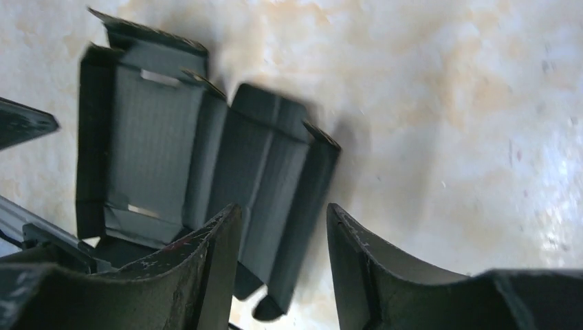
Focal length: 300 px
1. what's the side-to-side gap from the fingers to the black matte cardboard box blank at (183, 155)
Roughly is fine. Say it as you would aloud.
Nine centimetres left.
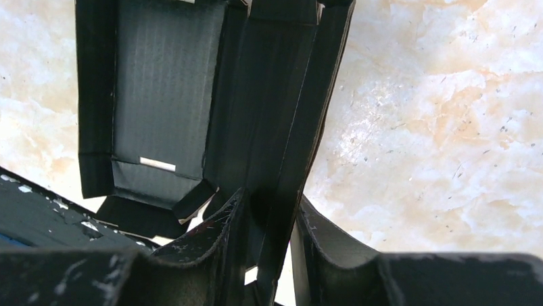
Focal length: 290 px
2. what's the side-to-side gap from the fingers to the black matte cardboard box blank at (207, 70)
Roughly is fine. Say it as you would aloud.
Four centimetres left.
